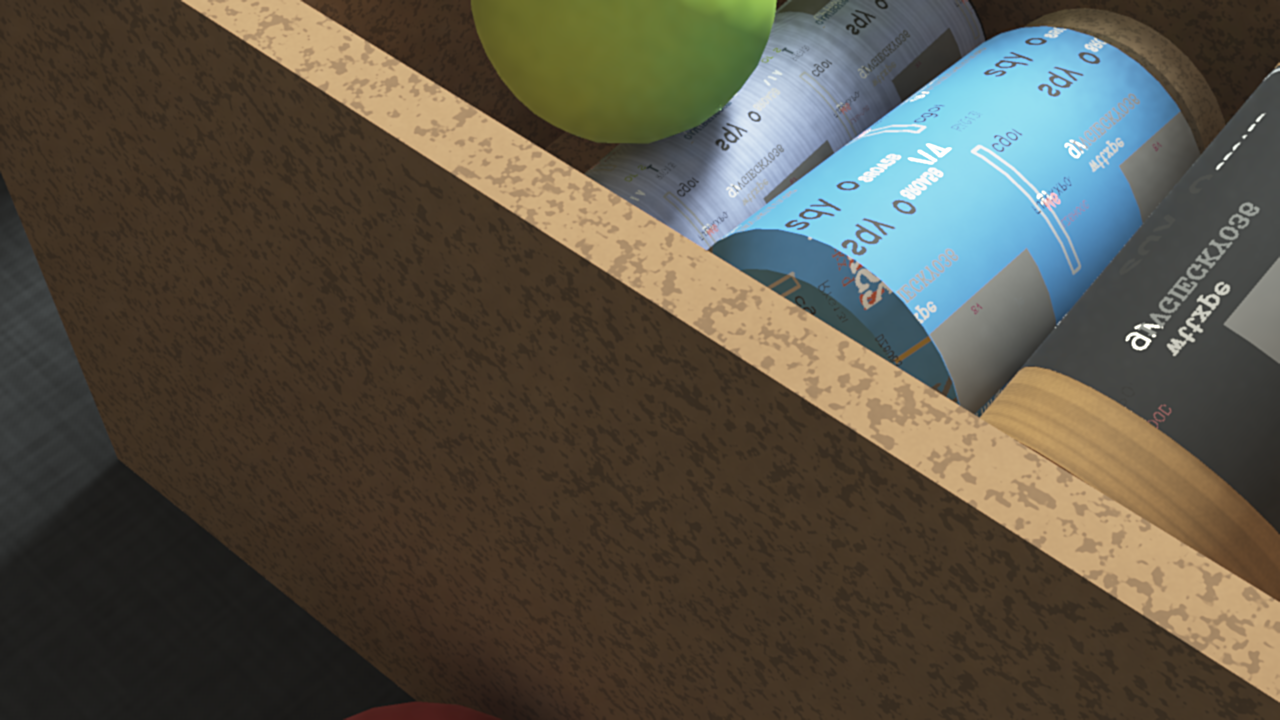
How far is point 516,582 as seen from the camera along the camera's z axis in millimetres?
378

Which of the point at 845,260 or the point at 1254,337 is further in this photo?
the point at 845,260

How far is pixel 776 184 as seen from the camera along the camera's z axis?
45.7cm

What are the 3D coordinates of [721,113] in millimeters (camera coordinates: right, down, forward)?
(20, -61, 461)

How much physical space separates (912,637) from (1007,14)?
30.2 cm

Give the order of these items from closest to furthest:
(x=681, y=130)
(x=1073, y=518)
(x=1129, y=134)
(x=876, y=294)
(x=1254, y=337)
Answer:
(x=1073, y=518) < (x=1254, y=337) < (x=876, y=294) < (x=1129, y=134) < (x=681, y=130)

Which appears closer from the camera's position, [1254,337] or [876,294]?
[1254,337]

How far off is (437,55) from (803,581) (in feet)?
0.90

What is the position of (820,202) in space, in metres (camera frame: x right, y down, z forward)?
(0.037, -0.032, 0.381)

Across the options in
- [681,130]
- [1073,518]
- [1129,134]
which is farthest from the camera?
[681,130]

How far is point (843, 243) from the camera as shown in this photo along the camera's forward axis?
368 mm

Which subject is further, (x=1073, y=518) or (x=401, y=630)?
(x=401, y=630)

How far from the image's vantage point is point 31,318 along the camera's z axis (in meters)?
0.56

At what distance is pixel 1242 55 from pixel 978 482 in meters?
0.28

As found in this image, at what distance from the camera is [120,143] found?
0.37 meters

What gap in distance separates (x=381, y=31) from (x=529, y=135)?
9.3 centimetres

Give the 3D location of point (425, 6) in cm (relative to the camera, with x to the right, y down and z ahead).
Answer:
(-5.8, -9.6, 50.9)

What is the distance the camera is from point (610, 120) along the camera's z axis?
0.43 m

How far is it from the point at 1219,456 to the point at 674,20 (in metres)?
0.16

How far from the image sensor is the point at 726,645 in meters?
0.33

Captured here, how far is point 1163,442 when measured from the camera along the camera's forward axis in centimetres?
32.2

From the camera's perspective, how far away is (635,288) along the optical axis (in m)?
0.27

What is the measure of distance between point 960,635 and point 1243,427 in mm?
80
